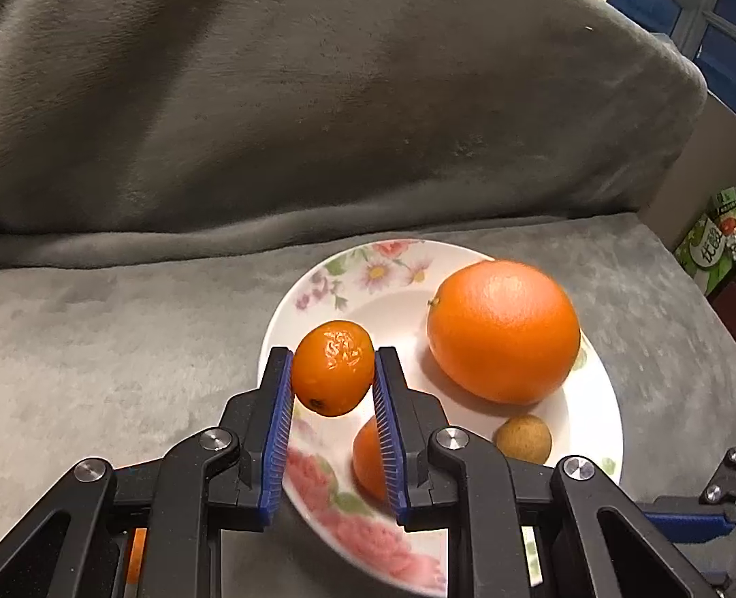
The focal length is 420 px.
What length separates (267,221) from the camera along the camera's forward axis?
235mm

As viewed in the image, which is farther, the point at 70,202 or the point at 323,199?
the point at 323,199

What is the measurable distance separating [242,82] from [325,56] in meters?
0.04

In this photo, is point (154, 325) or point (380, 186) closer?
point (154, 325)

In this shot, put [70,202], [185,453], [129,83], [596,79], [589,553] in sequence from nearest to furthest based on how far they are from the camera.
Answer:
[589,553] → [185,453] → [129,83] → [70,202] → [596,79]

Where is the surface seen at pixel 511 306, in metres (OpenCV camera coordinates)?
(0.059, 0.004, 0.166)

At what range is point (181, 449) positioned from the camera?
7.3 centimetres

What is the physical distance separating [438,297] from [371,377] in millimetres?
77

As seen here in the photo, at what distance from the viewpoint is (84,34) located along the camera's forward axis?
0.11m

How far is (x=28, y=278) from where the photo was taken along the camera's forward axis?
166mm

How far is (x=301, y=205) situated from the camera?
239 millimetres

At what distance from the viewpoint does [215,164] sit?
18.9cm

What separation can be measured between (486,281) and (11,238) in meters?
0.24

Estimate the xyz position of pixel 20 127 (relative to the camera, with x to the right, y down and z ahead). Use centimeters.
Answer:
(-14.3, -6.7, 11.7)

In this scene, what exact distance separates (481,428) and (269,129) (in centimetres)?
17.6

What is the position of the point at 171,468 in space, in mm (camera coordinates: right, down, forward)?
(-36, 33, 68)

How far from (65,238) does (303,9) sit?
17.1 cm

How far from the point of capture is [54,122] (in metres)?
0.13

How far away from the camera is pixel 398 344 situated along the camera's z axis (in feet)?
0.68

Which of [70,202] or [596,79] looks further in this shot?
[596,79]

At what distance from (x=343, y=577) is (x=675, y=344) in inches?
12.08

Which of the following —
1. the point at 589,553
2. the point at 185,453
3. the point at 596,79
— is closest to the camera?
the point at 589,553

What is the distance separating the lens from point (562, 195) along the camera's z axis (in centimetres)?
33.1
